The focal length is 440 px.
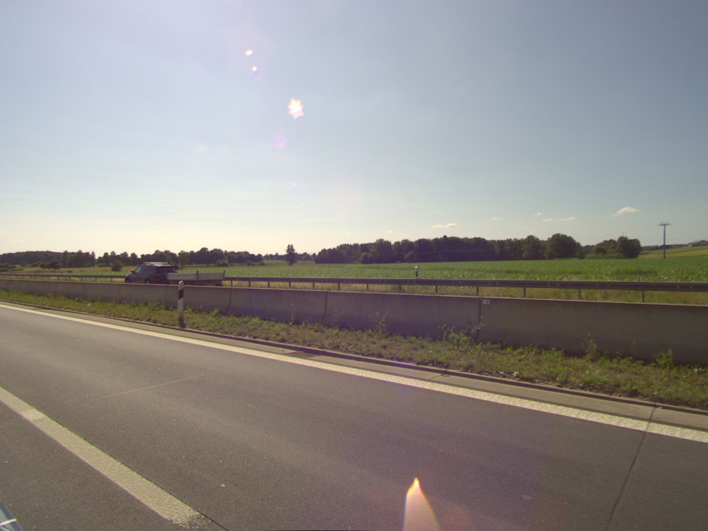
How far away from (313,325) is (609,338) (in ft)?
18.1

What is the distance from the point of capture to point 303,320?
10.0m

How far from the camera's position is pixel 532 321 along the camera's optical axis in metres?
7.15

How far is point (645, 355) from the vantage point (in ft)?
20.3

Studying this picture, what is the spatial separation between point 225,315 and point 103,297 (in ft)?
27.3

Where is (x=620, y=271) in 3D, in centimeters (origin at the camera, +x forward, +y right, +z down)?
(4593, 2631, 55)

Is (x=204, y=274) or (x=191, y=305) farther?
(x=204, y=274)

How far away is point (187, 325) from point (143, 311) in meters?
2.87

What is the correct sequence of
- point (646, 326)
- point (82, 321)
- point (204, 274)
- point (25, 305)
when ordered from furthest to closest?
point (204, 274) > point (25, 305) > point (82, 321) > point (646, 326)

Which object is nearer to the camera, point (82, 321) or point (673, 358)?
point (673, 358)

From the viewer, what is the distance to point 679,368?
5799mm

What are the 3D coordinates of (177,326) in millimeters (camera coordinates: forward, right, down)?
(11121, -4576, 1526)

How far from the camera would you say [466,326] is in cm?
777

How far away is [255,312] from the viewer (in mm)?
11151

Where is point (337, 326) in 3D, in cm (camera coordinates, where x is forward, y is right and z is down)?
(924, -35, 124)

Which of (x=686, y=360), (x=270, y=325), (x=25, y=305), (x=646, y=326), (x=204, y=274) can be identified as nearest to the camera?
(x=686, y=360)

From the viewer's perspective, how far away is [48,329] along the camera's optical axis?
1087 centimetres

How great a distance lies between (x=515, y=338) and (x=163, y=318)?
963 cm

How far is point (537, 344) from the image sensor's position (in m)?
6.94

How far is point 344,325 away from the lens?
9.22 m

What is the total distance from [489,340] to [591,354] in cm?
145

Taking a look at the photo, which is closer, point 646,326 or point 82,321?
point 646,326

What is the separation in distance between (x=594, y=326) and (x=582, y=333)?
0.19 meters
